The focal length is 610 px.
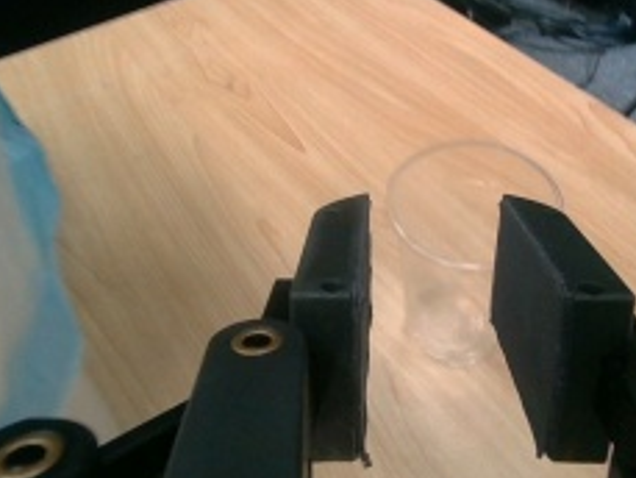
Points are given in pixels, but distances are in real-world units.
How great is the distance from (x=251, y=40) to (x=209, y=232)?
20.1 cm

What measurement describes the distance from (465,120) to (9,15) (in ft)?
3.561

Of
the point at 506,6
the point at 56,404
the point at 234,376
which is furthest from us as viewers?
the point at 506,6

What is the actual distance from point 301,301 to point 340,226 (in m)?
0.021

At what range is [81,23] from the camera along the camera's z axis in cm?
126.5

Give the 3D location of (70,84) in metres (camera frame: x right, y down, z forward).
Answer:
(-0.183, -0.115, 0.464)

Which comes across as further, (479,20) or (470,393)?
(479,20)

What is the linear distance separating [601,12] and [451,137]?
128.8 centimetres

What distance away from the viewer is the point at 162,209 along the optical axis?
0.376 metres

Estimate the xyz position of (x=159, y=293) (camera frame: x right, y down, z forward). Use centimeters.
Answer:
(-8.4, 2.9, 33.6)

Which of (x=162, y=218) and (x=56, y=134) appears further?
(x=56, y=134)

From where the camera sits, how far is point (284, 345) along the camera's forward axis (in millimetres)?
70

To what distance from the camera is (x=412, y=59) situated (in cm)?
45.7

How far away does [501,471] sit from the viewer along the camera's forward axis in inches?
10.24

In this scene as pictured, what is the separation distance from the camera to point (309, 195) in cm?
37.3

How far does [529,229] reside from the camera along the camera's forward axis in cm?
8.9

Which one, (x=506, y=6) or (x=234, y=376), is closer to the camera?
(x=234, y=376)

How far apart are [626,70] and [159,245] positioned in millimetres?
1356

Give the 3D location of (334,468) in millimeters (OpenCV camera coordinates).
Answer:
(8, 101, 268)

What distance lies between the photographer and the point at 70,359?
19.0 centimetres

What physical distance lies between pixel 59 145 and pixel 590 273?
408 mm

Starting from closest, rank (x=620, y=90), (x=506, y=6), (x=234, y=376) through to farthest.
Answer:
1. (x=234, y=376)
2. (x=620, y=90)
3. (x=506, y=6)

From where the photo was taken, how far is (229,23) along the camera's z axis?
506 mm
